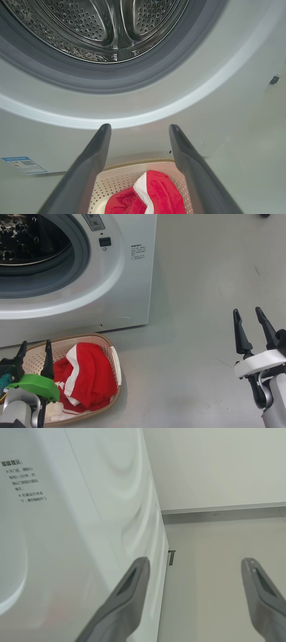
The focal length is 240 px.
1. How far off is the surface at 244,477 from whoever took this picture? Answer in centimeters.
roughly 77.2 centimeters
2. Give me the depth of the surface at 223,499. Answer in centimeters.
roughly 84.0 centimeters
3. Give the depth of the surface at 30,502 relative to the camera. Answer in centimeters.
roughly 26.8 centimeters
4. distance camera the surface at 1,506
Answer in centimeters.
roughly 29.8 centimeters
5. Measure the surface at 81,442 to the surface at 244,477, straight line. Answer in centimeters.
roughly 64.2 centimeters
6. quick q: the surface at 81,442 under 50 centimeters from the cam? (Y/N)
Y
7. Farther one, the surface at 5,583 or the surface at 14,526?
the surface at 5,583
